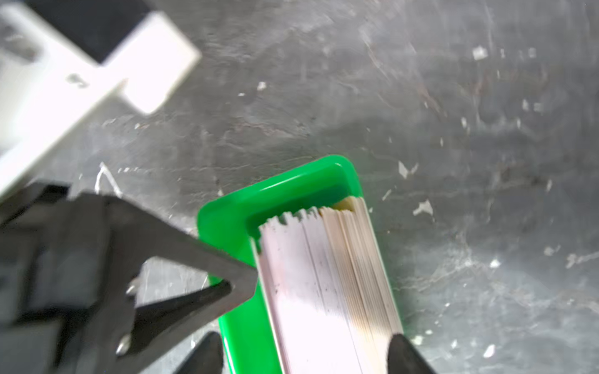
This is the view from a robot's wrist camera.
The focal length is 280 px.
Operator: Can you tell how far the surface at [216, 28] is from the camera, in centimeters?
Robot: It's 21 cm away.
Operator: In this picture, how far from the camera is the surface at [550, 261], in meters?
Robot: About 0.15 m from the camera.
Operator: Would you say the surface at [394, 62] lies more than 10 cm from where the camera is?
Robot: Yep
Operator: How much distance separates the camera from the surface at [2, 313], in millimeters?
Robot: Close to 68 mm.
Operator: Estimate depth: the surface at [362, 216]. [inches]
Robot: About 5 in.
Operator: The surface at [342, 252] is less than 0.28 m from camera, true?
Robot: Yep
